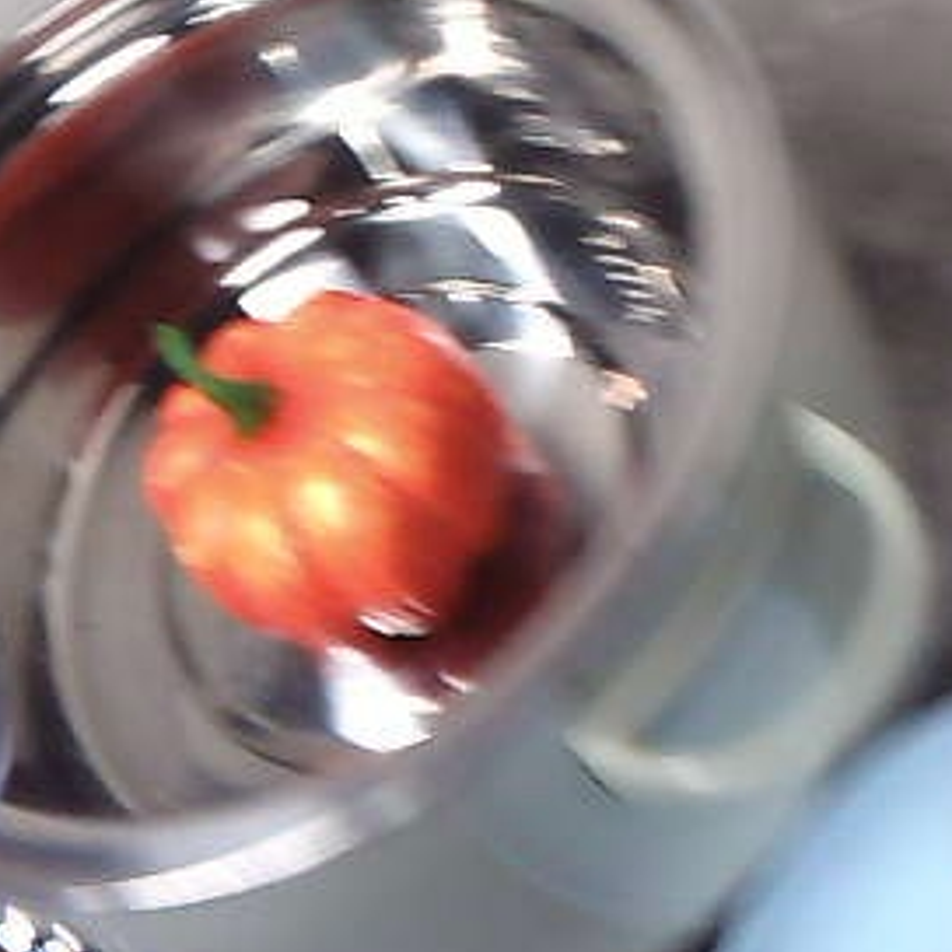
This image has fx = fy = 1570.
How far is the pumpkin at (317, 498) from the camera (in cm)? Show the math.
Physical size: about 7.5 cm
Endpoints: (227, 609), (447, 341)
Size in the image = sqrt((447 - 227)^2 + (609 - 341)^2) = 347 px
Depth = focal length * physical size / size in the image = 1570 * 7.5 / 347 = 33.9 cm
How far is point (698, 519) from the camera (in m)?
0.26
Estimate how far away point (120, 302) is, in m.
0.42
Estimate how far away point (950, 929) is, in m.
0.34
